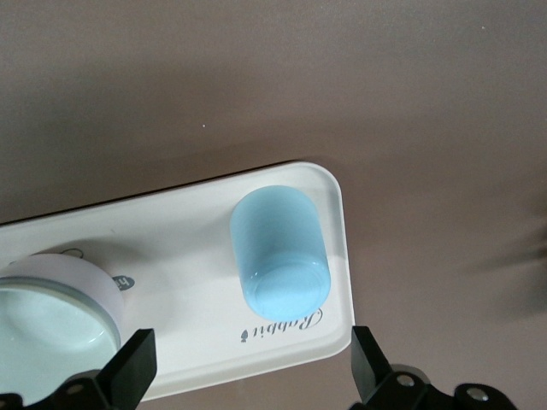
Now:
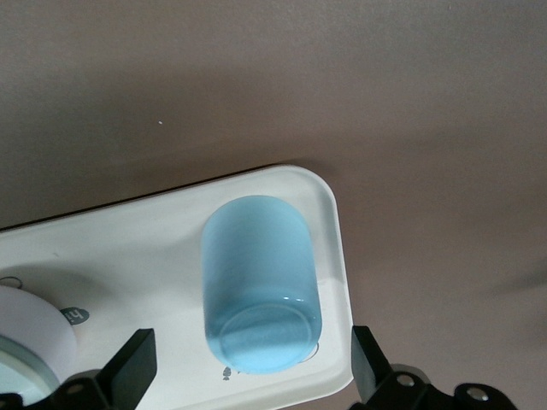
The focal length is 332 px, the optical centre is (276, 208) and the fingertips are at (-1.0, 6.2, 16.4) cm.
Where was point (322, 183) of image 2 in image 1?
[331, 176]
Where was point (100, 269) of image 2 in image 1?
[147, 244]
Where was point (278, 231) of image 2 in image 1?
[296, 214]
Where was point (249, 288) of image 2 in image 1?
[276, 254]
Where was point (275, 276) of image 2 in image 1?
[296, 245]
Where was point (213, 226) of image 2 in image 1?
[241, 210]
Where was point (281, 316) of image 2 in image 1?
[301, 274]
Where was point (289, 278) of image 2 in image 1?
[306, 247]
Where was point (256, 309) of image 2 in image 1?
[282, 269]
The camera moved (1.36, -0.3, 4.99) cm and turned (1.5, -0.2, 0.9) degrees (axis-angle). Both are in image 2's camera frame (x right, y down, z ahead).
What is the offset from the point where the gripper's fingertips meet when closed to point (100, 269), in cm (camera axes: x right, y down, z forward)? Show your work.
Same point in image 1: (147, 244)
Lens distortion: small
With the camera's turn undone = (147, 244) rotated by (-1.5, 0.2, -0.9) degrees = (149, 255)
Shift in x = 149 - 100 = 49 px
Pixels from centre = 149 - 276 = -127 px
Depth = (focal length * move right - pixels from centre * move ahead) / shift = (332 * 1.36 - (-127) * 4.99) / 49 = (451.52 - (-633.73)) / 49 = 1085.25 / 49 = 22.1 cm
Right of the camera = (x - centre x) * depth / focal length = (100 - 276) * 22.1 / 332 = -11.7 cm
Down from the camera = (y - centre y) * depth / focal length = (269 - 208) * 22.1 / 332 = 4.1 cm
Offset = (right, down, depth) - fingertips = (-11.7, 4.1, 22.1) - (-1.0, 6.2, 16.4) = (-10.7, -2.1, 5.7) cm
Would the fingertips close on that exact spot? no
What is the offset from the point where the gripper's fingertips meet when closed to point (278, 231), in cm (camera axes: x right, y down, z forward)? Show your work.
Same point in image 1: (296, 214)
Lens distortion: small
With the camera's turn undone = (296, 214) rotated by (-1.5, 0.2, -0.9) degrees = (297, 222)
Shift in x = 297 - 278 = 19 px
Pixels from centre = 297 - 276 = 21 px
Depth = (focal length * move right - pixels from centre * move ahead) / shift = (332 * 1.36 - 21 * 4.99) / 19 = (451.52 - 104.79) / 19 = 346.73 / 19 = 18.2 cm
Right of the camera = (x - centre x) * depth / focal length = (278 - 276) * 18.2 / 332 = 0.1 cm
Down from the camera = (y - centre y) * depth / focal length = (231 - 208) * 18.2 / 332 = 1.3 cm
Offset = (right, down, depth) - fingertips = (0.1, 1.3, 18.2) - (-1.0, 6.2, 16.4) = (1.1, -4.9, 1.8) cm
Would the fingertips close on that exact spot? no
